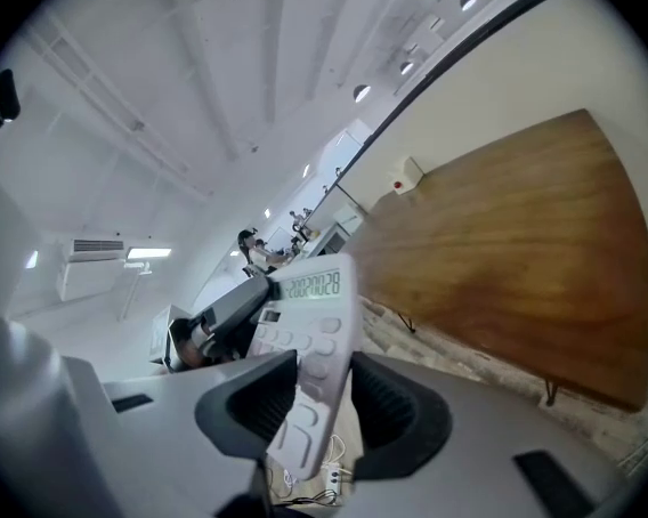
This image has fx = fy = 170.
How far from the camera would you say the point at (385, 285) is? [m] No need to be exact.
0.4 metres
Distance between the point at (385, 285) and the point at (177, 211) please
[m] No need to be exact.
4.4 metres
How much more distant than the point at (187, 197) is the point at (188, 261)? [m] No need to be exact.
0.7 metres
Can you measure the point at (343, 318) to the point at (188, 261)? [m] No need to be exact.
5.1 metres
